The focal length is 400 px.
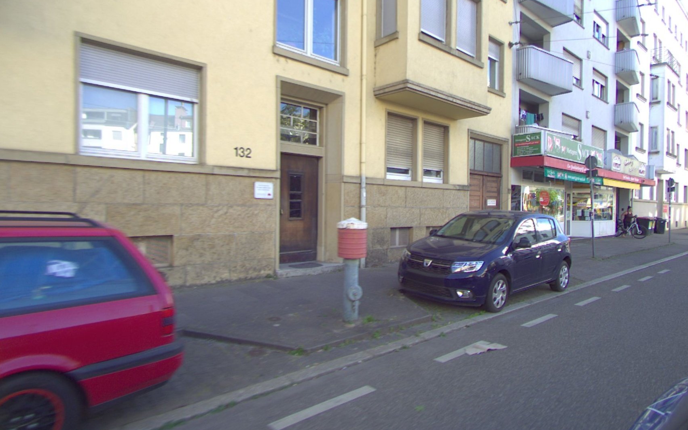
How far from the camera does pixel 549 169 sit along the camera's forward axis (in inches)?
538

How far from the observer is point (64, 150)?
560cm

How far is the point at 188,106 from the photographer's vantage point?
701 cm

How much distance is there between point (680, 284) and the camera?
338 inches

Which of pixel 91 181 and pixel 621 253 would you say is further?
pixel 621 253

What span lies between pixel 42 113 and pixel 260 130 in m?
3.38

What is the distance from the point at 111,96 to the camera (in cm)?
618

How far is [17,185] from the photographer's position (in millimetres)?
5229

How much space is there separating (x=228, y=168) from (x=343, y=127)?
2.96 metres

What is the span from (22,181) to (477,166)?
38.1 feet

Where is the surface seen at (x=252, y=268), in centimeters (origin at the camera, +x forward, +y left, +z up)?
(756, 173, -97)

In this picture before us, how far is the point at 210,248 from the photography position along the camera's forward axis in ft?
22.9

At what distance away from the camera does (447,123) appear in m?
11.8

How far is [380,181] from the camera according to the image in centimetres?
980

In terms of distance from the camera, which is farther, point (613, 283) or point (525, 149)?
point (525, 149)

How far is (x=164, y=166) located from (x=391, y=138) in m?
5.75

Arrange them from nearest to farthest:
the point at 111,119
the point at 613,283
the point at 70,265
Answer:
the point at 70,265
the point at 111,119
the point at 613,283

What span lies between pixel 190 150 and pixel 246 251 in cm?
200

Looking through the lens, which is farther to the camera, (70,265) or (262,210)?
(262,210)

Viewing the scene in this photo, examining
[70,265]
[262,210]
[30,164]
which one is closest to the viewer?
[70,265]

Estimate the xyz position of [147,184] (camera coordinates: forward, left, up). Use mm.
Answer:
(6289, 3119, 470)

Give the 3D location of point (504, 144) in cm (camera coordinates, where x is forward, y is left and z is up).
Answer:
(1414, -561, 239)

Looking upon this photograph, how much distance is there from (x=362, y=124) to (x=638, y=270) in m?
8.09
